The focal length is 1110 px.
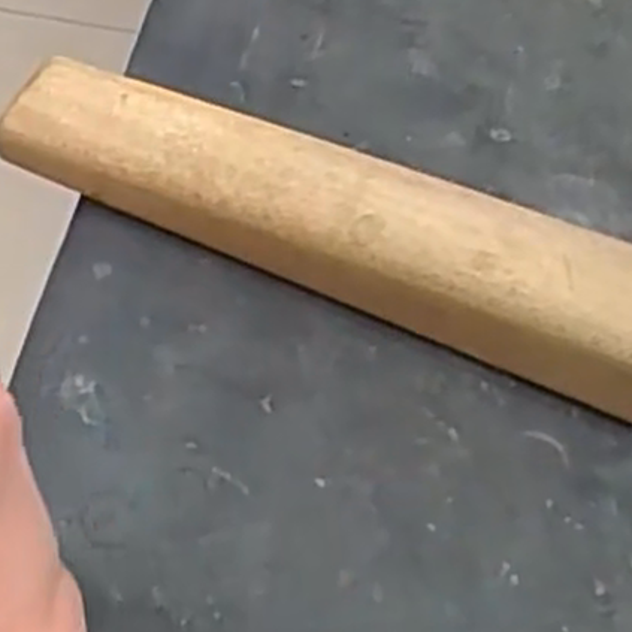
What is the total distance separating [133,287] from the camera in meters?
0.27

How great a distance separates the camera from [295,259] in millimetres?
266

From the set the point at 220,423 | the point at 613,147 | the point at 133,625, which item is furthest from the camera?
the point at 613,147

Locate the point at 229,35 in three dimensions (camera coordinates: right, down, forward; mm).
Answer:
(-26, -84, 328)

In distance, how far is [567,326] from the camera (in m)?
0.24

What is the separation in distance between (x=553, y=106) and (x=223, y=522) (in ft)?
0.51

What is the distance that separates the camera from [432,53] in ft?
1.08

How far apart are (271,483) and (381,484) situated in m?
0.02

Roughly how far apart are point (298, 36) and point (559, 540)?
0.536ft

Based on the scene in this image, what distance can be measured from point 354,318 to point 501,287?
4.0 cm

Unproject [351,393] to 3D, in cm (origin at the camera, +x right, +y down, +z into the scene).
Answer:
(0.8, 1.8, 25.9)

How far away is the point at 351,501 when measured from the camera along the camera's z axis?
9.65 inches

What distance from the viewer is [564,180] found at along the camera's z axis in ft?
0.99

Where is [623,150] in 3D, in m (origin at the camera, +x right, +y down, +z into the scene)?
(0.085, -0.046, 0.310)

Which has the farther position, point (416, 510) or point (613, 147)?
point (613, 147)

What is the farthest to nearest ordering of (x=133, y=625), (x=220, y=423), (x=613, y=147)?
(x=613, y=147)
(x=220, y=423)
(x=133, y=625)

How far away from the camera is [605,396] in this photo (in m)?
0.25

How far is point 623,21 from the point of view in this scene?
0.34 m

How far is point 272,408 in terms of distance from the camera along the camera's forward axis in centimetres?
25.6

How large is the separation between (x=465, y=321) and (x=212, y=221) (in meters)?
0.06

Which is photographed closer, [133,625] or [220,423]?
[133,625]

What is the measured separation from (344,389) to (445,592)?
1.99 inches

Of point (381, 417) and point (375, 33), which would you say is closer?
point (381, 417)
